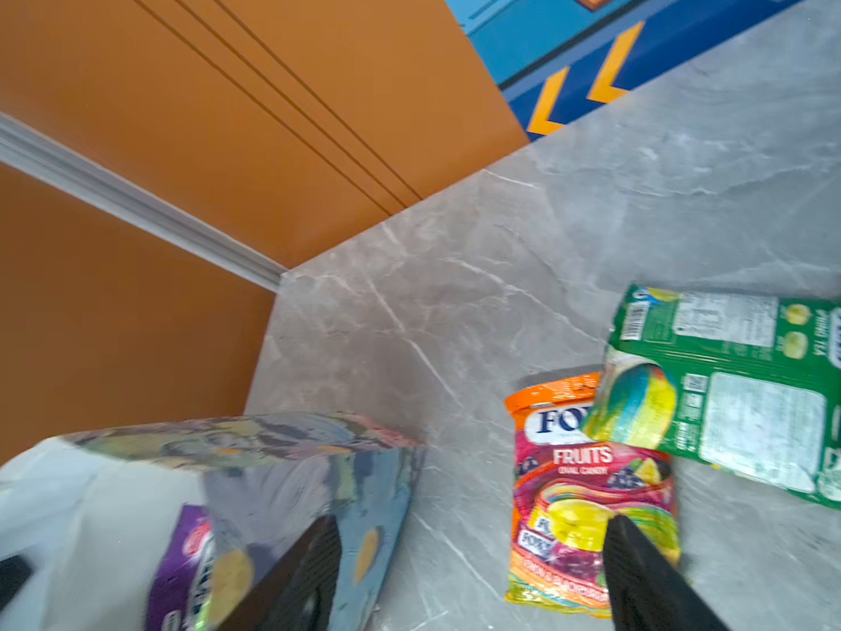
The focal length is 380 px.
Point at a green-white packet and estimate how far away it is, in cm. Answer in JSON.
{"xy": [735, 382], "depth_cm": 25.5}
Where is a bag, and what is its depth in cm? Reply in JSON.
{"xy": [579, 481], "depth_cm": 29.4}
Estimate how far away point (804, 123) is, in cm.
32.4
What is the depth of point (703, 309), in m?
0.293
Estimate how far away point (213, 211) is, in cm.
70.1
